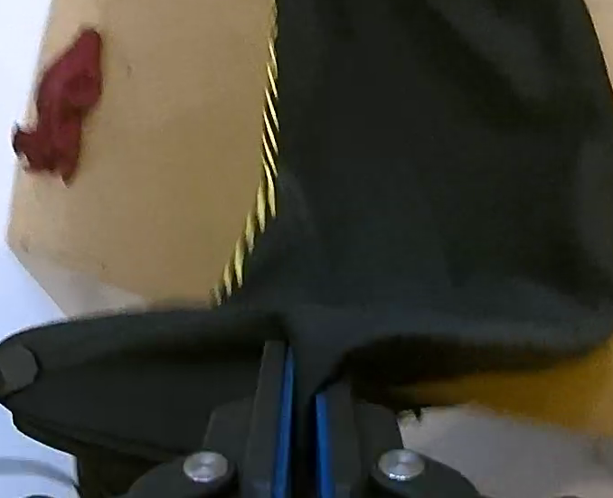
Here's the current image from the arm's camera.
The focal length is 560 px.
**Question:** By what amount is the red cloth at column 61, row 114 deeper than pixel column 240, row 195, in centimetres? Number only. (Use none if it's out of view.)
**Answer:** 23.0

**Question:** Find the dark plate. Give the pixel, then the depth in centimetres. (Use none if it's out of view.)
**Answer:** none

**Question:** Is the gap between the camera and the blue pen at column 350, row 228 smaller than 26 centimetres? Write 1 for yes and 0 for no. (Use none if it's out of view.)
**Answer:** none

